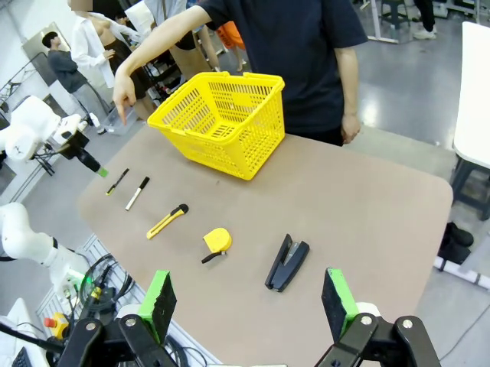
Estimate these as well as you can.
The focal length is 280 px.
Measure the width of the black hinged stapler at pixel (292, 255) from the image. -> Approximately 5.1 cm.
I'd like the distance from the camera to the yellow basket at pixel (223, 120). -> Approximately 94.1 cm.
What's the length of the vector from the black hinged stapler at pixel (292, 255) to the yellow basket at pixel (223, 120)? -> Approximately 56.5 cm.
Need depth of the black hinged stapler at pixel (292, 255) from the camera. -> Approximately 55.9 cm.
